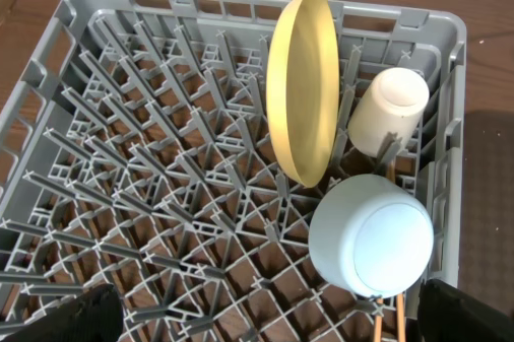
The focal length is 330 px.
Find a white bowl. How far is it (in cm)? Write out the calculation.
Pixel: (370, 232)
Edges: (316, 209), (426, 264)
Span in pixels = √((426 − 316)² + (264 − 209)²) = 123 px
True span ≈ 10.8 cm
Distance from the camera = focal length × true span ÷ span in pixels = 330 × 10.8 ÷ 123 = 29.0 cm
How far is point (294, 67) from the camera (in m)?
0.34
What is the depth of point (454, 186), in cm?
30.0
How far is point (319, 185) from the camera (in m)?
0.40
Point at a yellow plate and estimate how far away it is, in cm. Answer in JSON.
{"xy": [302, 85], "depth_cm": 35.6}
